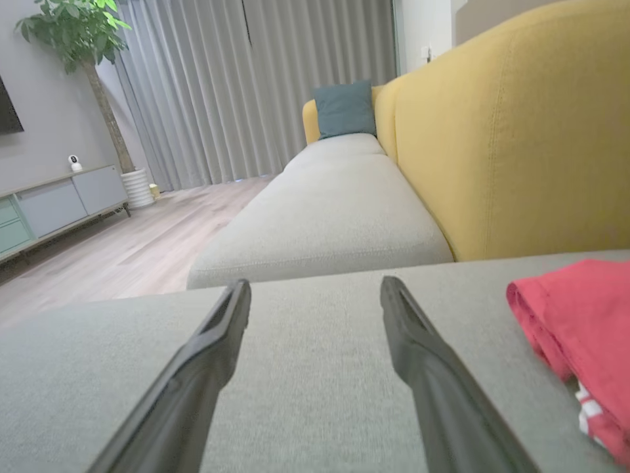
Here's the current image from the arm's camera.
The camera is separated from the teal pillow seen at (344, 108) by 2.62 metres.
The straight-line distance between the spot at pixel (426, 83) and the teal pillow seen at (344, 108) is 1.87 metres.
The spot at pixel (599, 381) sits 0.18 metres from the camera.
